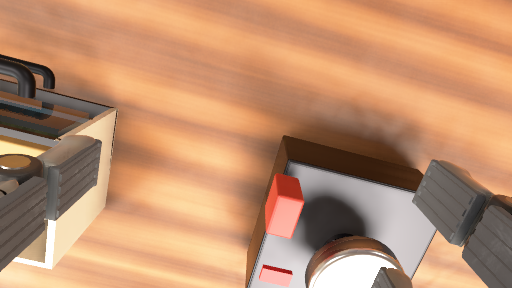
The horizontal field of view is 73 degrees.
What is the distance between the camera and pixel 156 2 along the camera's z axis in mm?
271

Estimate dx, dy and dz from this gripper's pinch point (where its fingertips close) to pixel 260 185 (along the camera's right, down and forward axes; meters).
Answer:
(0.006, 0.016, 0.177)

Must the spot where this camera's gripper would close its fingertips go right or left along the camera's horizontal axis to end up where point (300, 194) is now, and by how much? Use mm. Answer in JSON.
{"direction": "right", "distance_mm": 30}

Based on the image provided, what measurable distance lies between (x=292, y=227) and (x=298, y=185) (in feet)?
0.10

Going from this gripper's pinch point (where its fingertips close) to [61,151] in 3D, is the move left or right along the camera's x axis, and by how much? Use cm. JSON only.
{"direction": "left", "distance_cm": 6.5}

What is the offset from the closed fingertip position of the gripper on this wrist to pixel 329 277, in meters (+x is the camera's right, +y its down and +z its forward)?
(0.050, 0.065, 0.083)

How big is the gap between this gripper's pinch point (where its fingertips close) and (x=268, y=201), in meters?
0.10

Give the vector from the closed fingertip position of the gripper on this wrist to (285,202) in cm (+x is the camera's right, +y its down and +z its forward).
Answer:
(2.0, 1.3, 7.0)

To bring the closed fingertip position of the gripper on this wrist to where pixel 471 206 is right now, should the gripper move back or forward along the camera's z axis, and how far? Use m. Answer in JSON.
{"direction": "back", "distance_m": 0.034}

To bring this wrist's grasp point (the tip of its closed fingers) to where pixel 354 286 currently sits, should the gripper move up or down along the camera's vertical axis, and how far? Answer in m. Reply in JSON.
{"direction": "down", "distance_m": 0.072}

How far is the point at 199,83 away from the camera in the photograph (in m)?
0.29

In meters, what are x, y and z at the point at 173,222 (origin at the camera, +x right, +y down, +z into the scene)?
(-0.081, 0.077, 0.337)

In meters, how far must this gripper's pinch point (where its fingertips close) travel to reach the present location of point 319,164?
0.12

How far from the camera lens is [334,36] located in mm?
278

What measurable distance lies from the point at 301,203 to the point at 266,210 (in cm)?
3.6

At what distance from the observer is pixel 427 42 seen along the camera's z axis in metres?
0.28

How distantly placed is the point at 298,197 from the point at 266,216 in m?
0.03

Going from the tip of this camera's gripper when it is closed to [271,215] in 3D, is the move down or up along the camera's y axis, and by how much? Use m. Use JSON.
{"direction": "down", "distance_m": 0.022}

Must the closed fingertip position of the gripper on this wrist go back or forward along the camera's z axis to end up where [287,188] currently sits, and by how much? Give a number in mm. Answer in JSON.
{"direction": "forward", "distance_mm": 80}

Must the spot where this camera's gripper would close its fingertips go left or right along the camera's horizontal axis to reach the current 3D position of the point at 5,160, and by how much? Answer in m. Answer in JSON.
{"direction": "left", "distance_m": 0.074}
